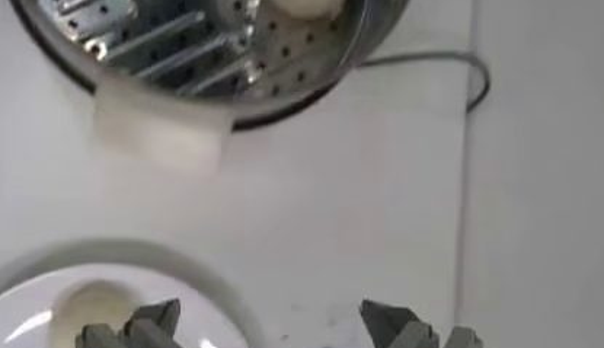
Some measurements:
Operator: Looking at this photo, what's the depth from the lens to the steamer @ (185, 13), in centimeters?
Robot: 35.6cm
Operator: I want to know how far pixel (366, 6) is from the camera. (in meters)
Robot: 0.375m
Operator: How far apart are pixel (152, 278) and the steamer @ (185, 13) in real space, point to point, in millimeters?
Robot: 237mm
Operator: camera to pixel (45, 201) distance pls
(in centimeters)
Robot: 42.6cm
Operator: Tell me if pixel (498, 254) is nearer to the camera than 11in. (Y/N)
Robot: N
